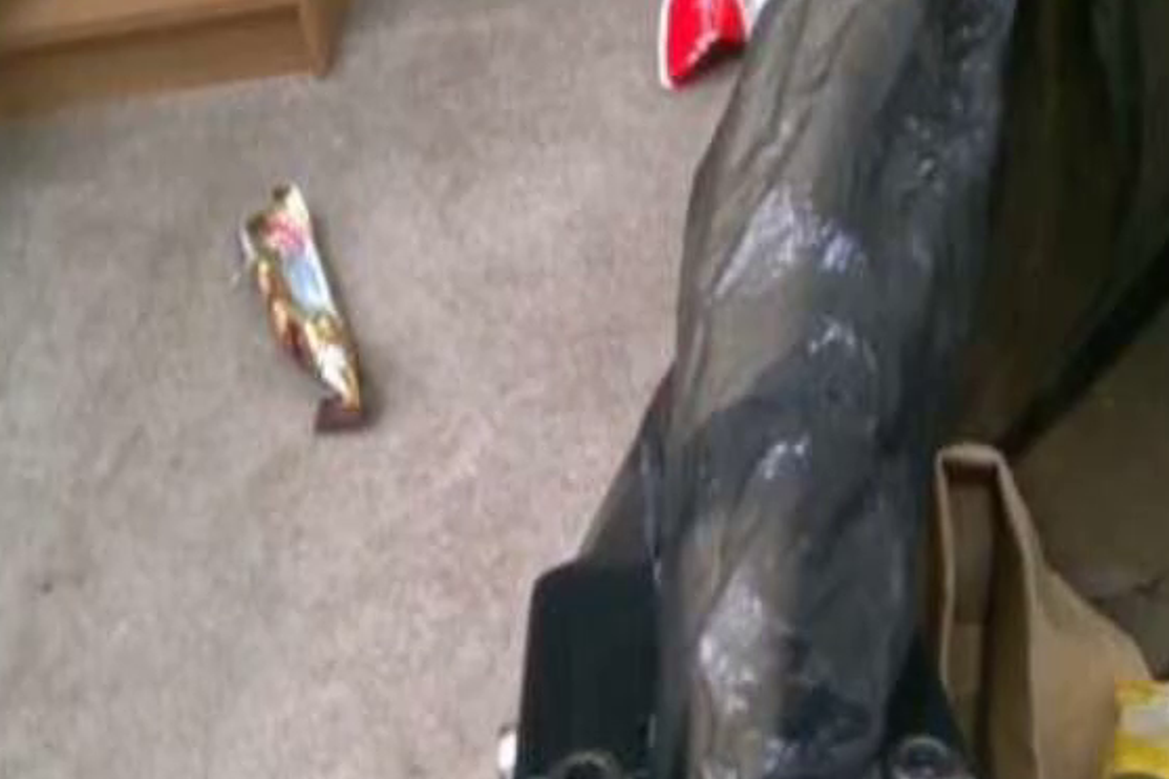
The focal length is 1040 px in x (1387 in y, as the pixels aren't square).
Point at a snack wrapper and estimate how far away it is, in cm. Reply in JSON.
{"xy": [278, 240], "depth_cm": 79.4}
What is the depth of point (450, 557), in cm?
66.0
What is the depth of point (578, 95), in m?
0.903
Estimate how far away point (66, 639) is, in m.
0.655
